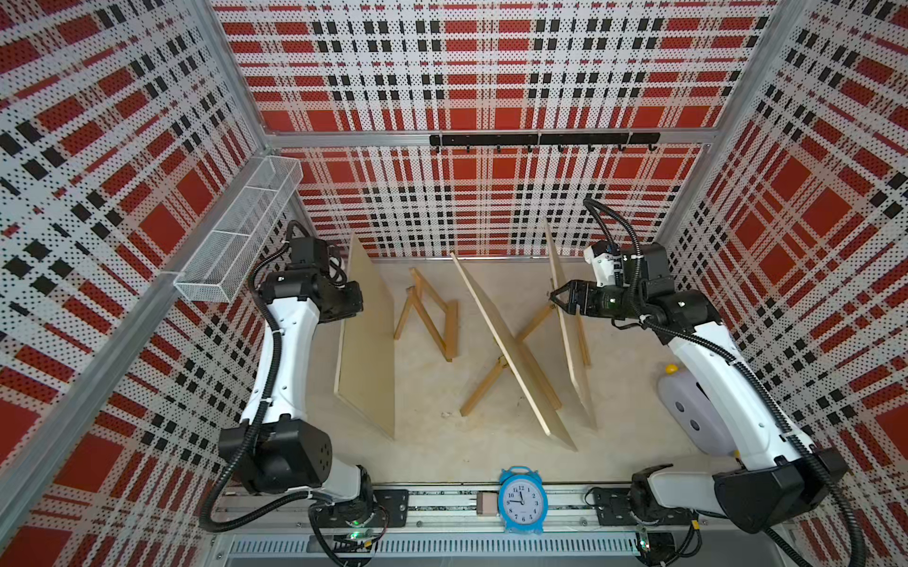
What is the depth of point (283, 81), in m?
0.819
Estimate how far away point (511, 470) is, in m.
0.805
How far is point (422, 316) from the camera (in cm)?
86.8
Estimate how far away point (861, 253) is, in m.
0.596
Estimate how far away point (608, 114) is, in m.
0.885
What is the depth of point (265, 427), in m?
0.413
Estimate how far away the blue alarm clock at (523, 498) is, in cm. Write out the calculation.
Real span ≈ 10.1 cm
Opposite edges: (499, 498), (547, 498)
Apparent span = 547 - 499 = 48 px
Focal length ≈ 350 px
Depth = focal length × real span / apparent span = 350 × 10.1 / 48 = 73.6 cm
